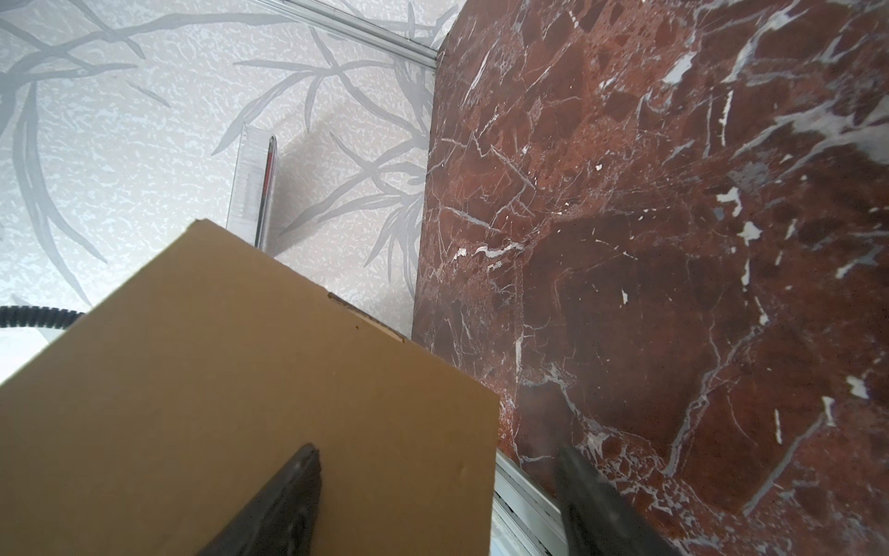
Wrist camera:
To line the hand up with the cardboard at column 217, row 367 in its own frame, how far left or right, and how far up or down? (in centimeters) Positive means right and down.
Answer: -6.3, -2.4
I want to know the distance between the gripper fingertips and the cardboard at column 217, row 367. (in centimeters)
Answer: 6.8
